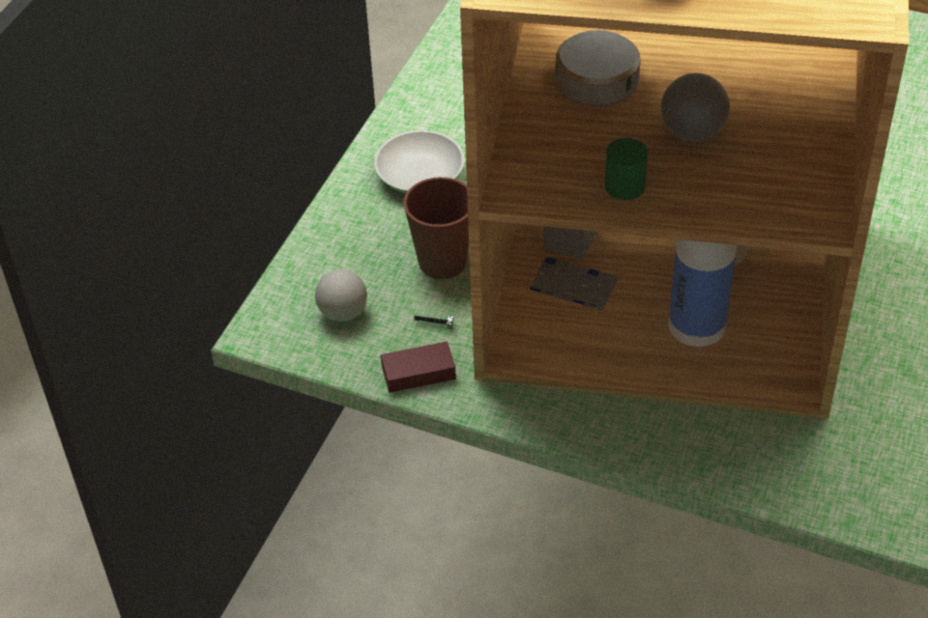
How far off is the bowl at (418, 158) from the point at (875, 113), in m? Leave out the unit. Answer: 0.68
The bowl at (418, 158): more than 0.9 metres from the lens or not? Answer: Yes.
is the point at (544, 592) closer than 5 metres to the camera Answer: Yes.
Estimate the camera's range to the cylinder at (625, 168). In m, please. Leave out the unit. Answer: 1.54
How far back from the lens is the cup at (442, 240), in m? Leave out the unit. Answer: 1.79
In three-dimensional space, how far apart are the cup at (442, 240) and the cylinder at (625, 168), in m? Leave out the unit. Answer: 0.31
